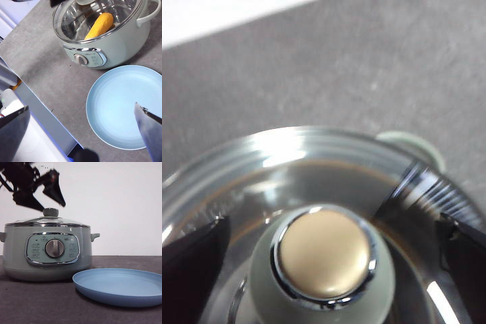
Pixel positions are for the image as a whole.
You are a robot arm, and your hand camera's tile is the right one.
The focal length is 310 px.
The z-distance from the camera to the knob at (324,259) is 0.134 metres.
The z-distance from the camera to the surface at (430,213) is 0.229 metres.
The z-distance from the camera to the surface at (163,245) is 0.188 metres.
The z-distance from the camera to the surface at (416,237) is 0.244 metres.
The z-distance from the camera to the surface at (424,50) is 0.567 metres.
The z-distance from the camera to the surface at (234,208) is 0.219 metres.
